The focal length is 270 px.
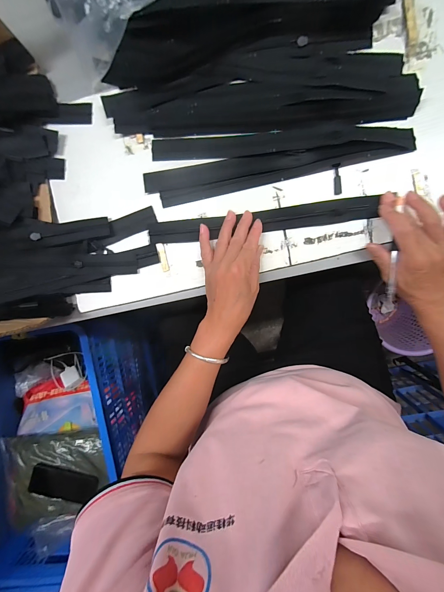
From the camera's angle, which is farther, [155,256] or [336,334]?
[336,334]

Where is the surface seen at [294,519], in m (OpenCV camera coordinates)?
(0.056, 0.171, 0.206)

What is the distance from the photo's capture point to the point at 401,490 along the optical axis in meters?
0.214

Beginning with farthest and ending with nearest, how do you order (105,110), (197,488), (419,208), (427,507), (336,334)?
(336,334), (105,110), (419,208), (197,488), (427,507)

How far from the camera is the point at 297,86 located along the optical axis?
347 mm

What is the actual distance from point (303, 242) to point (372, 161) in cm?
14.0

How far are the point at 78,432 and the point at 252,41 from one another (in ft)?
3.047

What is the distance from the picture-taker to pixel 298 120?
357 millimetres

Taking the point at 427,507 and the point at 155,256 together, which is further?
the point at 155,256

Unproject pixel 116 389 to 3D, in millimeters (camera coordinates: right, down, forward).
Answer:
(-276, 245, 698)

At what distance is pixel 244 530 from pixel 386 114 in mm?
482

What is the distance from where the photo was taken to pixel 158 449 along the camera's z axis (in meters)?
0.351

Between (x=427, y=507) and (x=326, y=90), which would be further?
(x=326, y=90)

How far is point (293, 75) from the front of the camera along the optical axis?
346 mm

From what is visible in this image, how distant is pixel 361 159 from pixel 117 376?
0.702 m

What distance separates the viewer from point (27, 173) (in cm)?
39.7

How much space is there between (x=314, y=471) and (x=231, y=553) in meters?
0.095

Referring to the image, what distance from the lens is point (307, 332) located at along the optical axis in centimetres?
54.3

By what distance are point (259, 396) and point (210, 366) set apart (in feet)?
0.244

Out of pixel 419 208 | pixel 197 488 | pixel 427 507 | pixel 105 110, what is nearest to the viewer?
pixel 427 507

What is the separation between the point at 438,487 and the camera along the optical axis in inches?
8.24

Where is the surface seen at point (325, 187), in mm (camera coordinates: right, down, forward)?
(145, -152, 369)

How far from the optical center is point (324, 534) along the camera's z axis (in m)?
0.176
